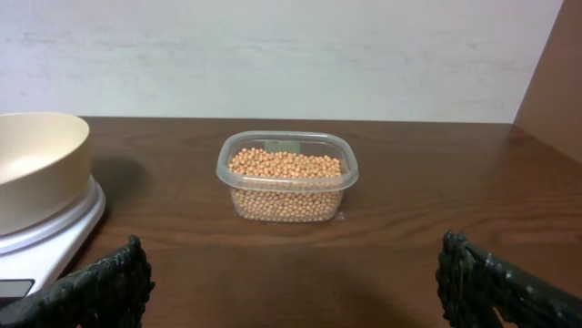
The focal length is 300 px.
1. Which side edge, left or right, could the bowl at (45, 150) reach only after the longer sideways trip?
right
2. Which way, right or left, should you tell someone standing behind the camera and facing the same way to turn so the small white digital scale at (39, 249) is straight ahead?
left
